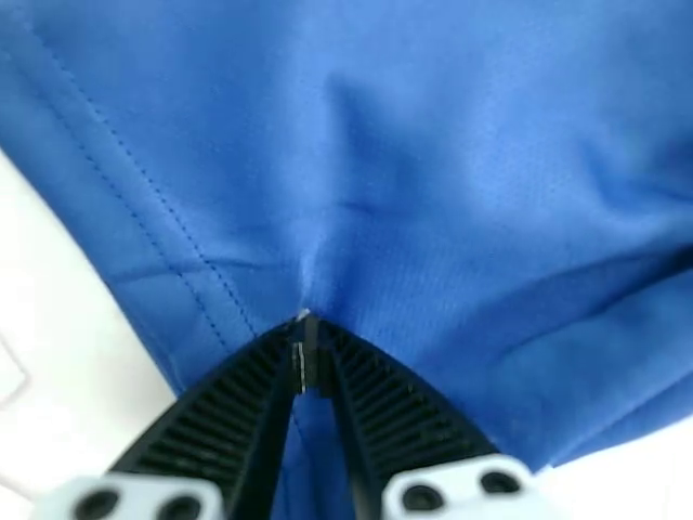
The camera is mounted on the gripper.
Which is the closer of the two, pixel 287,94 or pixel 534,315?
pixel 287,94
